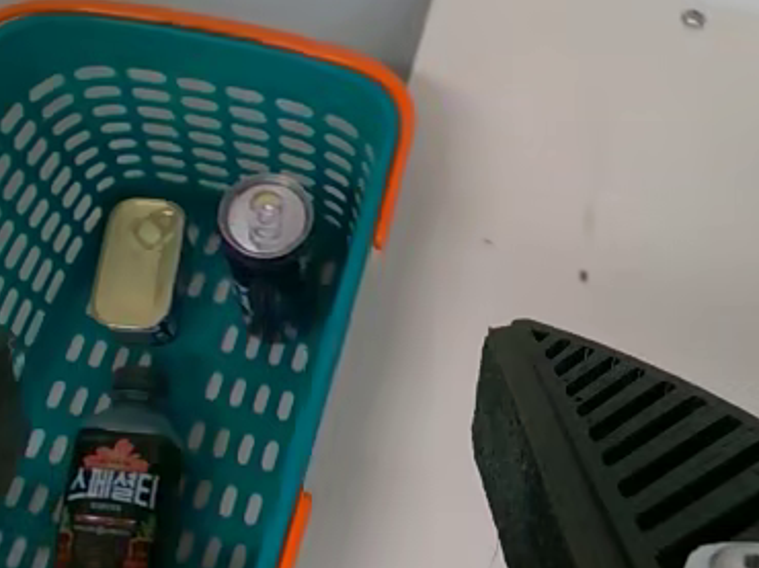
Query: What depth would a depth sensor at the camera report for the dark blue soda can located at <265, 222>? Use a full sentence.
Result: The image puts the dark blue soda can located at <265, 222> at a depth of 46.4 cm.
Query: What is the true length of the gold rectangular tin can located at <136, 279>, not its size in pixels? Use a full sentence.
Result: The physical length of the gold rectangular tin can located at <136, 279> comes to roughly 10.6 cm.
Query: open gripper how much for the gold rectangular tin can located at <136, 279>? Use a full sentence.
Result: A gripper closing on the gold rectangular tin can located at <136, 279> needs an opening of about 5.6 cm.
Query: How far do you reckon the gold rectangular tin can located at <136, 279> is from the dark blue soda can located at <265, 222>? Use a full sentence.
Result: The gold rectangular tin can located at <136, 279> and the dark blue soda can located at <265, 222> sit about 14.3 cm from each other.
